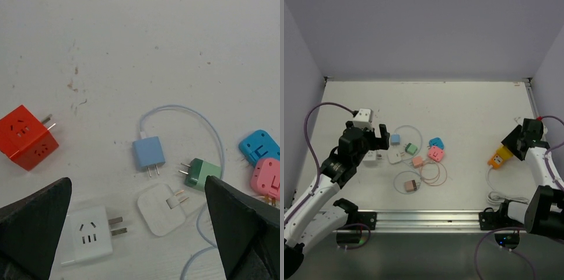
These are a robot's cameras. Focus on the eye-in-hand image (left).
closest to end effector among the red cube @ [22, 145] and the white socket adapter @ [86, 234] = white socket adapter
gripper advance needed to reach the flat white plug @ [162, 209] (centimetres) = 6.4
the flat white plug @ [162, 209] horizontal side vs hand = right
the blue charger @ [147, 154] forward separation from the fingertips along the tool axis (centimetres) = 13.2
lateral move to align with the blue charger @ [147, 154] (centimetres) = right: 0.4
